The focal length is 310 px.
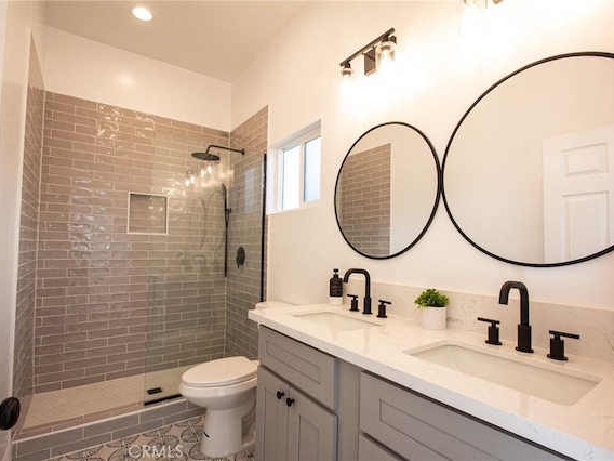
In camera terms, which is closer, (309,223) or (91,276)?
(309,223)

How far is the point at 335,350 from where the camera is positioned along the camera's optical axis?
1.02 m

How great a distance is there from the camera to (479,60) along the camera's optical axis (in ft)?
4.08

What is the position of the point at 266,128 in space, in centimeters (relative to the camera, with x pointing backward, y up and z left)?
(-271, 88, 35)

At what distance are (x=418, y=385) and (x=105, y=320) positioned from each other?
9.34 ft

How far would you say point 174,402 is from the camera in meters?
2.35

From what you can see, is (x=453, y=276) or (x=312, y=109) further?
(x=312, y=109)

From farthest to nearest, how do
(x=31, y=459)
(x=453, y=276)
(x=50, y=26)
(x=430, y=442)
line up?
(x=50, y=26) → (x=31, y=459) → (x=453, y=276) → (x=430, y=442)

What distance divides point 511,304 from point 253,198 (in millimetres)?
2168

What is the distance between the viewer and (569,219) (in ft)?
3.24

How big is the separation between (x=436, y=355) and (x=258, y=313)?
31.8 inches

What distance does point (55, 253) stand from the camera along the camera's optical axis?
257cm

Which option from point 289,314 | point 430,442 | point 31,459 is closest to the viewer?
point 430,442

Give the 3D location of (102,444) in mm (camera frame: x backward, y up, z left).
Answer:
(-2065, -1397, 1341)

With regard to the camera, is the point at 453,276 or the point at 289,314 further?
the point at 289,314

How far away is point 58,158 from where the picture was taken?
2597mm

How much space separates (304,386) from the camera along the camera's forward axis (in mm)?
1194

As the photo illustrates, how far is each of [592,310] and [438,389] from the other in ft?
1.95

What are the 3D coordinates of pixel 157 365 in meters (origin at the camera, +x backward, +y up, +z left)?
(-2.53, -1.08, 1.20)

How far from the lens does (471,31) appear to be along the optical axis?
49.7 inches

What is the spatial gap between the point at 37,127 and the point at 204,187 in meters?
1.24

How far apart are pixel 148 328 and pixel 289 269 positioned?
1307mm

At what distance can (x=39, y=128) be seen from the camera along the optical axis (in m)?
2.38
